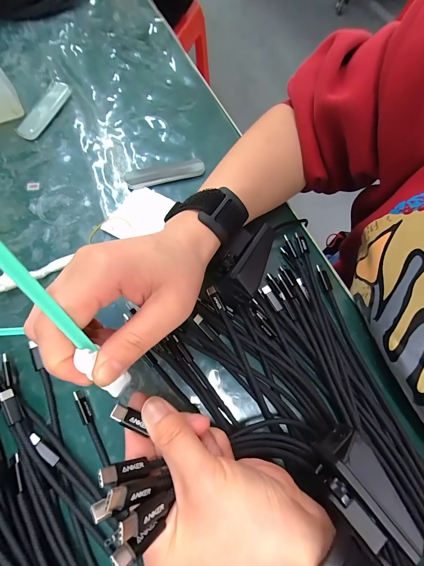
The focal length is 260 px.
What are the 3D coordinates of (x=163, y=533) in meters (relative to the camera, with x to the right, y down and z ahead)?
(-0.023, 0.120, 0.127)

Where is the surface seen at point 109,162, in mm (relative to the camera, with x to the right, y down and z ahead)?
(-114, -134, 294)

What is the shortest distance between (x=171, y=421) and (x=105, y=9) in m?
0.567

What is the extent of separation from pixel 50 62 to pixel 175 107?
0.604 feet

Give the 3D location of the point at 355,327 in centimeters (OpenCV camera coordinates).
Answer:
(13.1, 4.1, 23.8)

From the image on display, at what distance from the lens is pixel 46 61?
348 millimetres

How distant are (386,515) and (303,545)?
0.063 metres

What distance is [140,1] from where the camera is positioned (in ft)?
1.312

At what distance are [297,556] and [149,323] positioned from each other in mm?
131

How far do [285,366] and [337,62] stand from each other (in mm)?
247

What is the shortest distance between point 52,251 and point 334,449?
0.929ft

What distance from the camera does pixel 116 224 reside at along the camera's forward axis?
264 mm

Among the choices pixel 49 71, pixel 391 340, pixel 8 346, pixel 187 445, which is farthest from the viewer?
pixel 49 71

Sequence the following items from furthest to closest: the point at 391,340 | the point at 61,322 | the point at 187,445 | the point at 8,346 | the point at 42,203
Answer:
1. the point at 42,203
2. the point at 8,346
3. the point at 391,340
4. the point at 187,445
5. the point at 61,322

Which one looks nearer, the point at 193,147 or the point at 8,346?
the point at 8,346

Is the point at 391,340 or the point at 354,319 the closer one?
the point at 391,340

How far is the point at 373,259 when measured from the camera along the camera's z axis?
0.212 meters

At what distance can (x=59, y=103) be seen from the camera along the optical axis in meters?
0.313

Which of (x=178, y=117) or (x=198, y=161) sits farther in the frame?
(x=178, y=117)

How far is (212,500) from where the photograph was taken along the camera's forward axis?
0.124m

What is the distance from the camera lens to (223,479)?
130 millimetres

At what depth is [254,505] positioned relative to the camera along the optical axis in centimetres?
12.7

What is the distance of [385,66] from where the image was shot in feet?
0.558
